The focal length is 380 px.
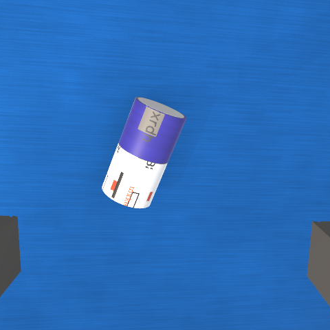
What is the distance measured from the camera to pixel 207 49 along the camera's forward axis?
0.765 ft

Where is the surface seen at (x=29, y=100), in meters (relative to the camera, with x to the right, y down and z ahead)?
(-0.083, -0.039, 0.230)

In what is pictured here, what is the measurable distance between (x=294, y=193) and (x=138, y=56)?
0.150m

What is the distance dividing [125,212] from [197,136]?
0.074 m

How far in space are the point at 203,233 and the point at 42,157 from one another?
0.414ft

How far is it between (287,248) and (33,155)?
0.201 m

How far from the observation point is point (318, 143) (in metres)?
0.266

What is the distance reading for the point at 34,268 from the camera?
271 mm

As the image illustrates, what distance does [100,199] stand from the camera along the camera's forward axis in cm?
25.9

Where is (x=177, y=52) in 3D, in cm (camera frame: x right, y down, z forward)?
(0.8, -6.9, 23.1)

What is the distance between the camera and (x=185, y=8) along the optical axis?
22.3cm

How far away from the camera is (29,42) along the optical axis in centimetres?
21.9

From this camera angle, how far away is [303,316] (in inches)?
12.67

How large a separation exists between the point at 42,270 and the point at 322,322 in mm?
240

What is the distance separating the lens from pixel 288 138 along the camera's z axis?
26.1 centimetres

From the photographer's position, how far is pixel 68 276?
10.92 inches

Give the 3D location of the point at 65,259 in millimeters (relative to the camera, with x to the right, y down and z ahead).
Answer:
(-72, 69, 272)
